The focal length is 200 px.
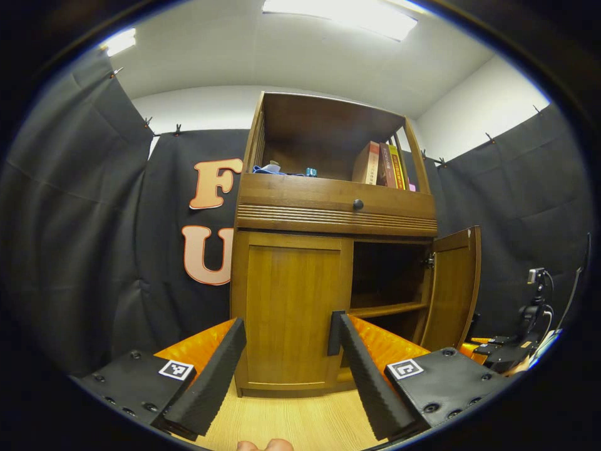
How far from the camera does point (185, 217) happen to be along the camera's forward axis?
0.88 metres

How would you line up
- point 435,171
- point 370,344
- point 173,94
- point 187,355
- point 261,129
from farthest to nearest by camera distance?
point 173,94, point 435,171, point 261,129, point 370,344, point 187,355

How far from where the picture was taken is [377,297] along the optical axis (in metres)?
0.73

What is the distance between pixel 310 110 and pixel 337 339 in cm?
89.8

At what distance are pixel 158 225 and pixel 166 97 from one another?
89.22 inches

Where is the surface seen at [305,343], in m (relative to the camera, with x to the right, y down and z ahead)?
(0.015, 0.321, 0.404)

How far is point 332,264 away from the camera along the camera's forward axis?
0.45 meters

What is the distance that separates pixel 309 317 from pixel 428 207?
492 mm

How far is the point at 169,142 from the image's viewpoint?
942 mm

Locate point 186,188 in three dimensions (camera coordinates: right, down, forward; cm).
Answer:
(-59.5, -22.5, 91.2)

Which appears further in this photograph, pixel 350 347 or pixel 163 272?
pixel 163 272

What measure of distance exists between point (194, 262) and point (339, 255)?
2.406 ft

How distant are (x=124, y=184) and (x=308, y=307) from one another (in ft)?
3.27

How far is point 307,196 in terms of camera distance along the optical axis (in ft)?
1.54

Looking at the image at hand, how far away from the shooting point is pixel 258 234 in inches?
17.17

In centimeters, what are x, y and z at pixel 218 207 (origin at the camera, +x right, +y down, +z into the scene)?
(-40.4, -10.5, 92.5)

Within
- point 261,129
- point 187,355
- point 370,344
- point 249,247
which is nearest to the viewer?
point 187,355

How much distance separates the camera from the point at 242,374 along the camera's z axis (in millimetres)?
361

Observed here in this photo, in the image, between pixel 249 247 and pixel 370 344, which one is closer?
pixel 370 344

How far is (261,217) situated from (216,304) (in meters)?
0.70

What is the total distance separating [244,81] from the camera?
172.3cm

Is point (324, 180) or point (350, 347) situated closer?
point (350, 347)

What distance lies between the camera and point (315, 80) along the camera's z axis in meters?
1.70
